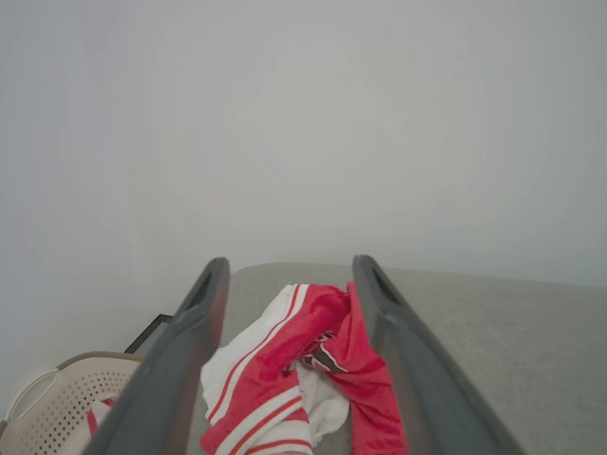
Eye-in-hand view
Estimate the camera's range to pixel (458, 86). Pixel (458, 86) is at a depth of 47.2 centimetres.
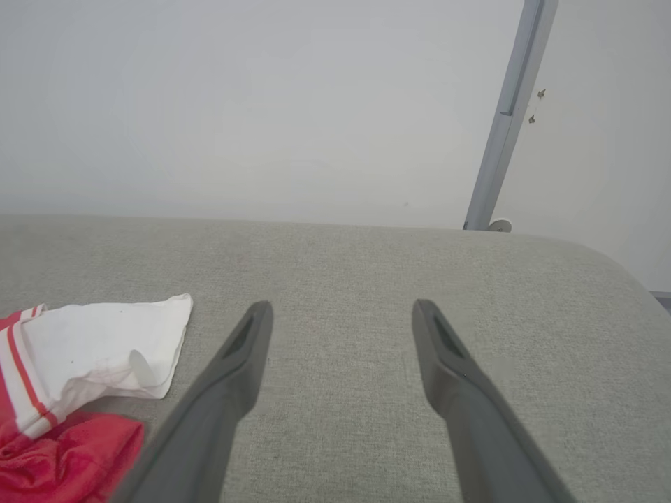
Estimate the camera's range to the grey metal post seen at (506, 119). The grey metal post seen at (506, 119) is at a depth of 53.7 centimetres.
